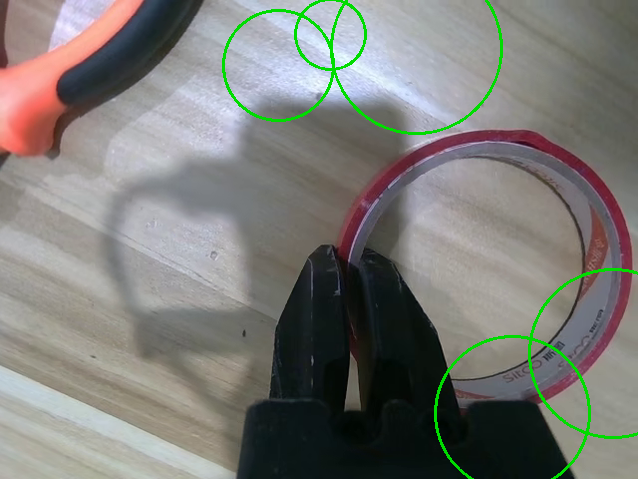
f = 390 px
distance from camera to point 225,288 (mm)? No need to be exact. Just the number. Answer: 123
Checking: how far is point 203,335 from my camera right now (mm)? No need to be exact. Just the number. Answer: 125
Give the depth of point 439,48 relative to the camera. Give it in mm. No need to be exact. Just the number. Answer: 111
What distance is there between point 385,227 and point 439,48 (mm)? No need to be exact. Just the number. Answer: 54
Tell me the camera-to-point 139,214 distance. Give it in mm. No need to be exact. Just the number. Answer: 120
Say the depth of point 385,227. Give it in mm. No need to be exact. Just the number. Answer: 127
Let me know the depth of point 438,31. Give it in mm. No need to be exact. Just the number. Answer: 111
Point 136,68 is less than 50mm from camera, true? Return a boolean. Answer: False
